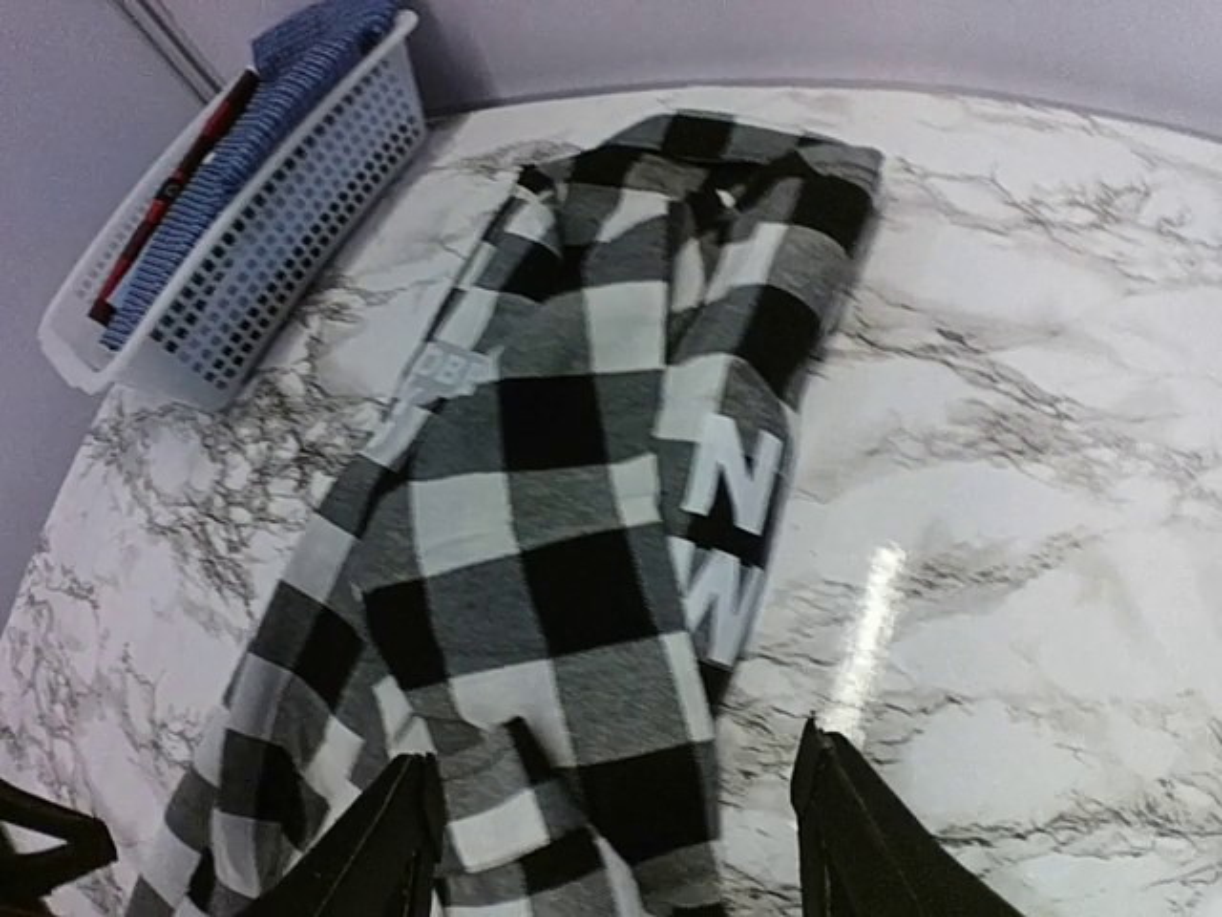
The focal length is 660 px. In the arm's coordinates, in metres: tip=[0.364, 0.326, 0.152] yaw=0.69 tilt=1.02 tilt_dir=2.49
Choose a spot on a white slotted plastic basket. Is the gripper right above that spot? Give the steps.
White slotted plastic basket: at (222, 306)
Going straight down, the gripper lands at: (733, 788)
Offset right in the image ≈ -0.277 m
Offset up in the image ≈ 0.262 m
Image right, in the arm's axes = (cos(yaw), sin(yaw)) = (cos(0.69), sin(0.69)) = (0.771, 0.637)
Image up, in the arm's axes = (-sin(yaw), cos(yaw)) = (-0.637, 0.771)
Move = offset right × image right + offset up × image up = -0.277 × (0.771, 0.637) + 0.262 × (-0.637, 0.771) = (-0.380, 0.026) m
Target = tip + move = (0.364, 0.326) + (-0.380, 0.026) = (-0.016, 0.352) m
Length of the move = √((-0.380)² + 0.026²) = 0.381 m
Lined up (within 0.02 m)? 0.381 ≥ 0.02, so no
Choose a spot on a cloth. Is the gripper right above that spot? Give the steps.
Cloth: at (520, 591)
Going straight down, the gripper lands at: (733, 788)
Offset right in the image ≈ -0.064 m
Offset up in the image ≈ 0.070 m
Image right, in the arm's axes = (cos(yaw), sin(yaw)) = (cos(0.69), sin(0.69)) = (0.771, 0.637)
Image up, in the arm's axes = (-sin(yaw), cos(yaw)) = (-0.637, 0.771)
Move = offset right × image right + offset up × image up = -0.064 × (0.771, 0.637) + 0.070 × (-0.637, 0.771) = (-0.094, 0.013) m
Target = tip + move = (0.364, 0.326) + (-0.094, 0.013) = (0.270, 0.339) m
Length of the move = √((-0.094)² + 0.013²) = 0.095 m
Lined up (within 0.02 m)? 0.095 ≥ 0.02, so no
